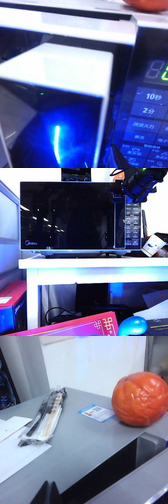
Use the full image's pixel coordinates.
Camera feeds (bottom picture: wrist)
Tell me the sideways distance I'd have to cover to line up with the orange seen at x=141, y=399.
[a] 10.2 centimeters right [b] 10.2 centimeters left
a
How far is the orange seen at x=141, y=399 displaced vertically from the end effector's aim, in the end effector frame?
0.6 centimeters up
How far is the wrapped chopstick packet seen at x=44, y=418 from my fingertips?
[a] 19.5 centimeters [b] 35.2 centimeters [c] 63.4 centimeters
a
